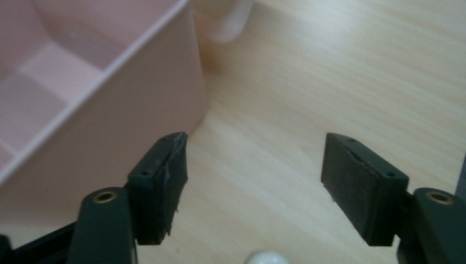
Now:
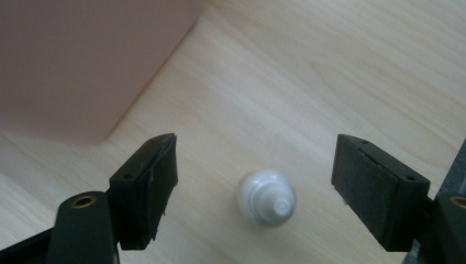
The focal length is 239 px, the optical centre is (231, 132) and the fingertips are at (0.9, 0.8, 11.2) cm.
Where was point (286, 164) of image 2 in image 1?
[287, 243]
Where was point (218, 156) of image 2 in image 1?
[224, 235]
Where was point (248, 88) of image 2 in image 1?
[250, 171]
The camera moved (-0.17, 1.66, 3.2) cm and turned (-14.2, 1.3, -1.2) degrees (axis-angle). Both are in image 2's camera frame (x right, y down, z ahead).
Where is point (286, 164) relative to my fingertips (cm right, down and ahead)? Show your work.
Match in image 1: (287, 243)
Lens distortion: small
Without the rotation = (287, 243) rotated by (14.2, -1.3, 1.2) degrees = (276, 178)
Disparity in y = 178 − 164 = 14 px
Pixels from centre = 178 − 132 = 46 px
Depth = (focal length × move down − pixels from centre × move ahead) / disparity = (239 × 1.66 − 46 × 3.2) / 14 = (396.74 − 147.2) / 14 = 249.54 / 14 = 17.8 cm
Right of the camera = (x − centre x) × depth / focal length = (286 − 231) × 17.8 / 239 = 4.1 cm
Down from the camera = (y − centre y) × depth / focal length = (164 − 132) × 17.8 / 239 = 2.4 cm
From the fingertips = (right, down, depth) − fingertips = (4.1, 2.4, 17.8) − (0.9, 0.8, 11.2) = (3.2, 1.6, 6.6) cm
Between the fingers? no
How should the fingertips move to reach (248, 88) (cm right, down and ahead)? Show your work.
Match in image 1: (250, 171)
Lens distortion: small
Without the rotation = (250, 171) rotated by (14.2, -1.3, 1.2) degrees = (244, 112)
Disparity in y = 112 − 88 = 24 px
Pixels from centre = 112 − 132 = -20 px
Depth = (focal length × move down − pixels from centre × move ahead) / disparity = (239 × 1.66 − (-20) × 3.2) / 24 = (396.74 − (-64)) / 24 = 460.74 / 24 = 19.2 cm
Right of the camera = (x − centre x) × depth / focal length = (248 − 231) × 19.2 / 239 = 1.4 cm
Down from the camera = (y − centre y) × depth / focal length = (88 − 132) × 19.2 / 239 = -3.5 cm
From the fingertips = (right, down, depth) − fingertips = (1.4, -3.5, 19.2) − (0.9, 0.8, 11.2) = (0.5, -4.3, 8.0) cm
Between the fingers? no
